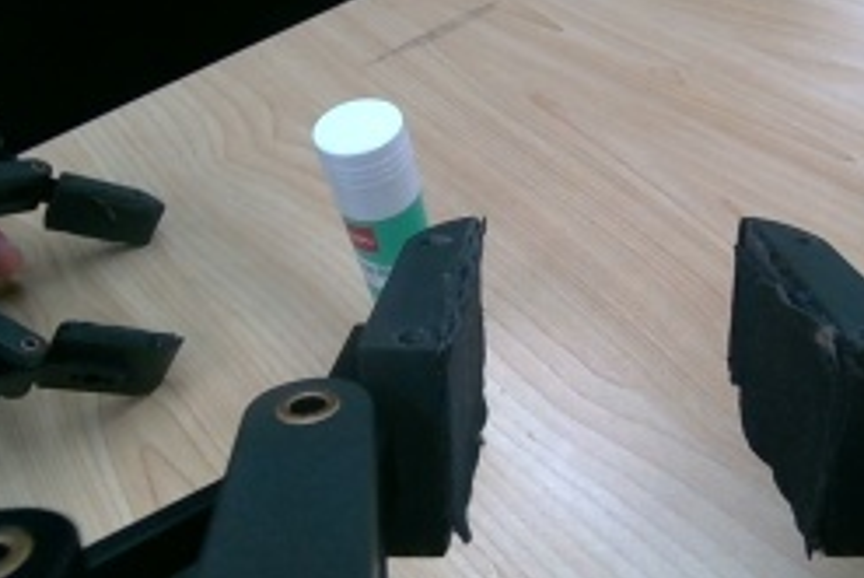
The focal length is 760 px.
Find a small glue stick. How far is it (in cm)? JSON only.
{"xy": [362, 138], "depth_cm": 20.7}
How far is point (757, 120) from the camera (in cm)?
35.3
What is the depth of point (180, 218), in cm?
33.7
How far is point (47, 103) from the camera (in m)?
0.78
